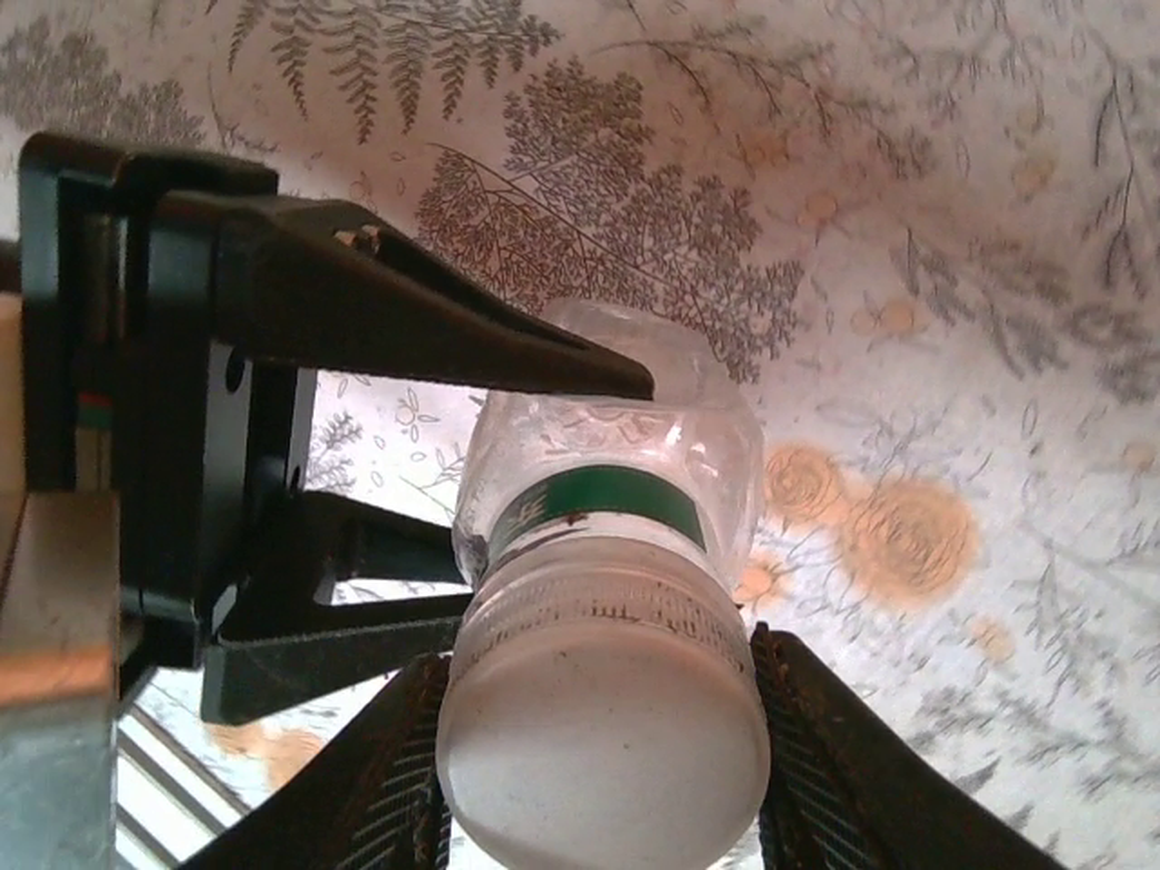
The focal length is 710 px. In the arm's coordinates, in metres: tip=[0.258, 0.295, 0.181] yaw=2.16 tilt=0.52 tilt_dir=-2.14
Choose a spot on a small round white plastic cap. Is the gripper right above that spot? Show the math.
Small round white plastic cap: at (599, 716)
Where the gripper would land: (597, 677)
Error right in the picture ≈ 0.005 m
Error up in the picture ≈ 0.002 m
Picture right, in the arm's axes = (cos(yaw), sin(yaw)) = (cos(2.16), sin(2.16)) = (-0.556, 0.831)
Picture up, in the arm's axes = (-sin(yaw), cos(yaw)) = (-0.831, -0.556)
Move = error right × picture right + error up × picture up = 0.005 × (-0.556, 0.831) + 0.002 × (-0.831, -0.556) = (-0.004, 0.003) m
Target = tip + move = (0.258, 0.295) + (-0.004, 0.003) = (0.254, 0.298) m
Length of the move = √((-0.004)² + 0.003²) = 0.005 m
Lined up (within 0.02 m)? 0.005 < 0.02, so yes
